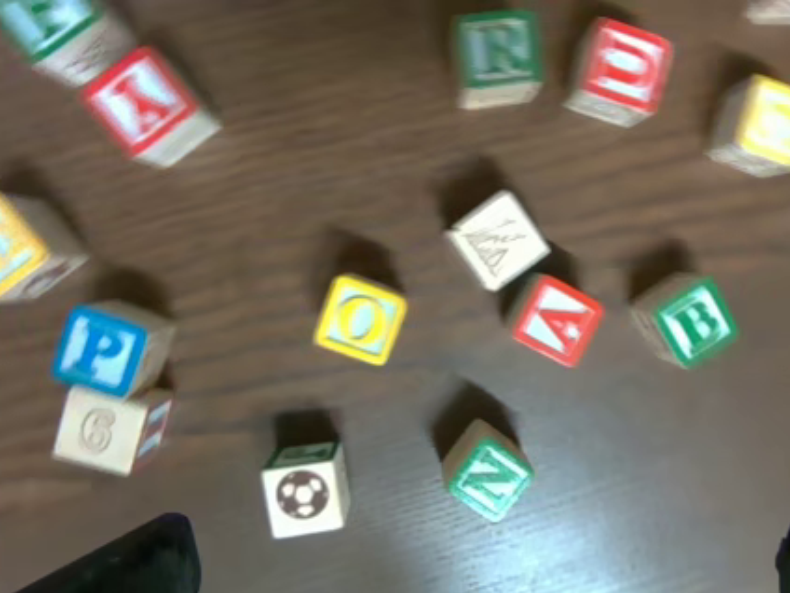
- fingertip centering move for the green-bordered cube near [498, 36]: Right: 1 cm and up: 7 cm
- pre-approach fingertip alignment for the block near [8, 250]: Left: 18 cm and up: 0 cm
- the green-bordered cube near [498, 36] offset from the fingertips along pointing direction: 19 cm
- TCP lateral offset to the red-faced cube near [559, 314]: Right: 3 cm
- fingertip approach distance the red-faced cube near [559, 314]: 16 cm
